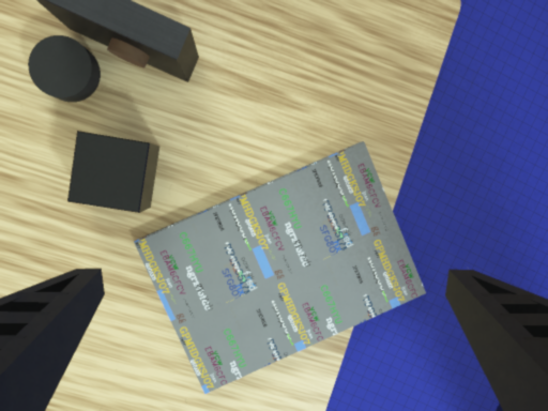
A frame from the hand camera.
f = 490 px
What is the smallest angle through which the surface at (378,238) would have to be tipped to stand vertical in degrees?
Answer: 90
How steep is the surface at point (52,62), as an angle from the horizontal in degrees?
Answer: 0
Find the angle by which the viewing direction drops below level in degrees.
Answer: 84
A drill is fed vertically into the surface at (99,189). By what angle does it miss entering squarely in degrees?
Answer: 0
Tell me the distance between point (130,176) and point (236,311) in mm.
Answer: 129
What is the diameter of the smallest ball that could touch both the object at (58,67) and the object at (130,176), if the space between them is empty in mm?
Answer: 27
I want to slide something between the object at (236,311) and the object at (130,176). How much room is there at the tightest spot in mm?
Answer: 18
